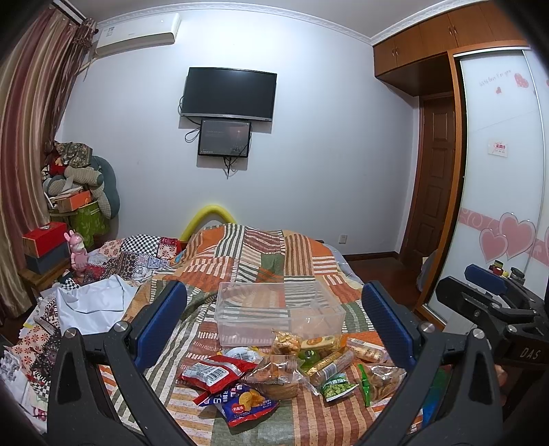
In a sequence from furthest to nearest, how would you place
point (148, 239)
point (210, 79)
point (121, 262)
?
point (210, 79)
point (148, 239)
point (121, 262)

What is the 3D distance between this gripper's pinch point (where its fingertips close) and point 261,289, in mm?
401

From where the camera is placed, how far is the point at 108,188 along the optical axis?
1312 millimetres

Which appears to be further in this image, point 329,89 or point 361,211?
point 361,211

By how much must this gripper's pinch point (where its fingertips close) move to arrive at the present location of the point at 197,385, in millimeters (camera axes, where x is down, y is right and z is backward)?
(207, -114, -96)

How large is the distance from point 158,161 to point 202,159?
0.381 metres

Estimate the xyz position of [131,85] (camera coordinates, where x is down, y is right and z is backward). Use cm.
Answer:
(-118.5, -125.1, -122.4)

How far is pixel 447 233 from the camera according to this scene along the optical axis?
106.6 centimetres

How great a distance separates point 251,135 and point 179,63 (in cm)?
94.9

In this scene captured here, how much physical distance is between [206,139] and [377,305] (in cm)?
164.2

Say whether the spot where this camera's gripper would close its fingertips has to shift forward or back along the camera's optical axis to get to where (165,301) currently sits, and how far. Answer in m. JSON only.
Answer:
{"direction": "back", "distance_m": 0.043}

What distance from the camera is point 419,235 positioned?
195.4 centimetres

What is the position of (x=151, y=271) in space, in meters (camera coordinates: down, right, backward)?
(0.258, -0.638, -0.935)

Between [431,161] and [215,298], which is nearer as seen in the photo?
[215,298]

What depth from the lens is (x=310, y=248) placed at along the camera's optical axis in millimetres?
961

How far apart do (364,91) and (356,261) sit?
1853mm

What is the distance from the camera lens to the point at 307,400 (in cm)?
23.4

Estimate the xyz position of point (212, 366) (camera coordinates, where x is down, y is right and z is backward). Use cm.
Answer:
(21.4, -9.3, -24.8)

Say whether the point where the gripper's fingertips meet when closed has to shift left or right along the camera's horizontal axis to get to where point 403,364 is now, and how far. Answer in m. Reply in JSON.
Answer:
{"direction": "right", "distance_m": 0.054}

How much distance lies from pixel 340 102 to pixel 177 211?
69.96 inches

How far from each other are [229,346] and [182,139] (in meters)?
1.597

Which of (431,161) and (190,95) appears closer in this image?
(190,95)

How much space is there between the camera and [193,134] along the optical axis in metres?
1.507

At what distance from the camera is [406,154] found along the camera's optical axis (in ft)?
6.623

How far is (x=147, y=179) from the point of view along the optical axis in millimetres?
1510

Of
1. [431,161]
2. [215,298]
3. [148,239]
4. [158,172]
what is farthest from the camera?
[431,161]

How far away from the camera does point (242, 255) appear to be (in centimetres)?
79.8
